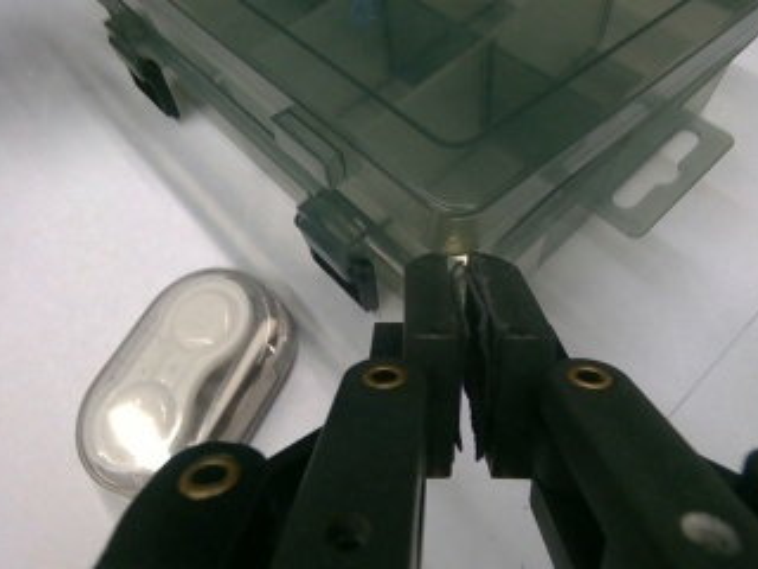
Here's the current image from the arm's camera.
[INFO] object width the small case: 4.3 centimetres
[INFO] depth reading for the small case: 13.2 centimetres
